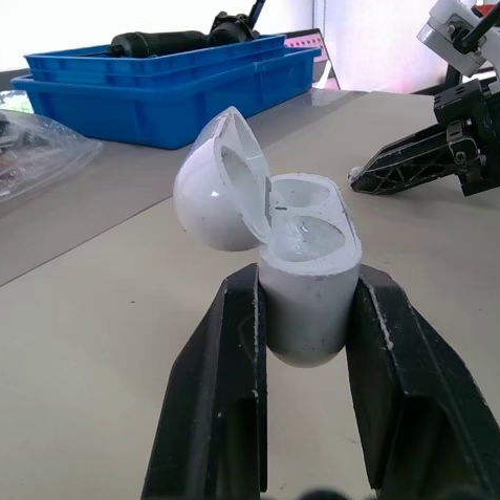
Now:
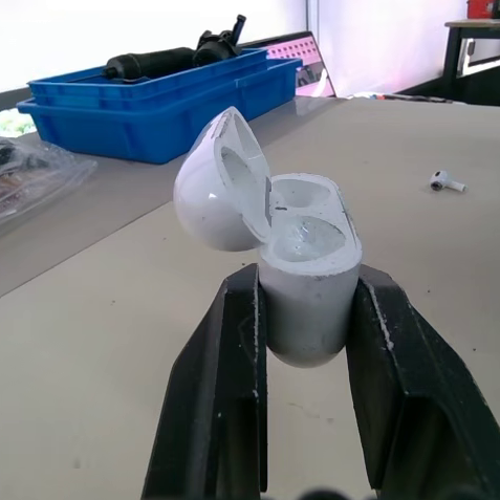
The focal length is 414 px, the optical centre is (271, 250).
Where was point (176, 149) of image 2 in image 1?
[189, 134]
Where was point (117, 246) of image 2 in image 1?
[131, 236]
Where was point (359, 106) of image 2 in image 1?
[378, 100]
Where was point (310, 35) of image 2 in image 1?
[318, 32]
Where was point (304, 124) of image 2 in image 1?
[323, 115]
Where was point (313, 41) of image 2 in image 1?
[321, 38]
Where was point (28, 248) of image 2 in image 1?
[24, 235]
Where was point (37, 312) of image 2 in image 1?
[36, 312]
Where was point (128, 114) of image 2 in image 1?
[139, 91]
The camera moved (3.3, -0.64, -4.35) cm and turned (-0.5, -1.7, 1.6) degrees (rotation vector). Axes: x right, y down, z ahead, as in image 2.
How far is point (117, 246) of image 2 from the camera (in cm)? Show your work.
In image 1: (131, 236)
Lens distortion: small
With the camera's turn undone = (131, 236) rotated by (0.5, 1.7, -1.6) degrees = (144, 236)
Shift in x = 144 - 117 = 27 px
Pixels from centre = 144 - 271 = -127 px
Depth = (focal length * move right - pixels from centre * move ahead) / shift = (414 * 3.3 - (-127) * (-4.35)) / 27 = (1366.2 - 552.45) / 27 = 813.75 / 27 = 30.1 cm
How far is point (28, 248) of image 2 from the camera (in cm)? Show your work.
In image 1: (24, 235)
Lens distortion: small
With the camera's turn undone = (24, 235) rotated by (0.5, 1.7, -1.6) degrees = (40, 238)
Shift in x = 40 - 28 = 12 px
Pixels from centre = 40 - 271 = -231 px
Depth = (focal length * move right - pixels from centre * move ahead) / shift = (414 * 3.3 - (-231) * (-4.35)) / 12 = (1366.2 - 1004.85) / 12 = 361.35 / 12 = 30.1 cm
